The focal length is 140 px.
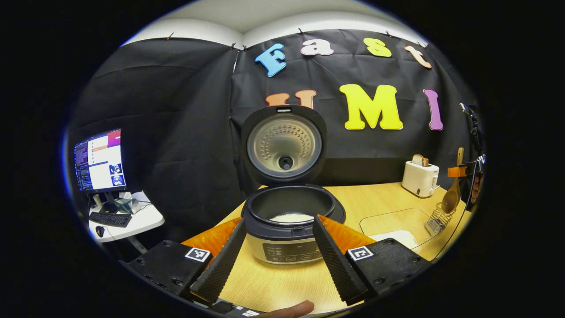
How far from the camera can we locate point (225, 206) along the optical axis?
87.6 cm

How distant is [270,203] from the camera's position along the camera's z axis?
0.34 m

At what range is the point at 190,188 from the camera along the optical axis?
70.9 cm

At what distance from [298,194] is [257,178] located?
122 mm

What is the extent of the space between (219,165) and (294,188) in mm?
647

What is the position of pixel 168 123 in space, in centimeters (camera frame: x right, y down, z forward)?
(-64.1, -24.2, 57.4)

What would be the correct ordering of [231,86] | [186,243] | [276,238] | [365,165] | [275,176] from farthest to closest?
1. [231,86]
2. [365,165]
3. [275,176]
4. [276,238]
5. [186,243]

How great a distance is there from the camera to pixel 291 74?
711 millimetres

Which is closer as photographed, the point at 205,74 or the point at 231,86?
the point at 205,74

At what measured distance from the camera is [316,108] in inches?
26.98

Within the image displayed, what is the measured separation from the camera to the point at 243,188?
3.058 feet

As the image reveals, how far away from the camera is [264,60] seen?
76.1cm

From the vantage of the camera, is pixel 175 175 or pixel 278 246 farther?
pixel 175 175

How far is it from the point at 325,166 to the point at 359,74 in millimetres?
623

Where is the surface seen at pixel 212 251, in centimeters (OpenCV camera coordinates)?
(-4.8, 7.3, 6.9)

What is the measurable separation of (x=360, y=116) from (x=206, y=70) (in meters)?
1.03

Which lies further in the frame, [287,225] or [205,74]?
[205,74]

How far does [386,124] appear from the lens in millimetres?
533

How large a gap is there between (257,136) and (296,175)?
15.5 cm

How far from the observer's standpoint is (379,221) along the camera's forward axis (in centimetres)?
32.6

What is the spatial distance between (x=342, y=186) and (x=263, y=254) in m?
0.64

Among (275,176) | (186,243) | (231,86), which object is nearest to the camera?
(186,243)

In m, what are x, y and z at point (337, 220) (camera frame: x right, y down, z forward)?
(0.091, 0.109, 0.193)
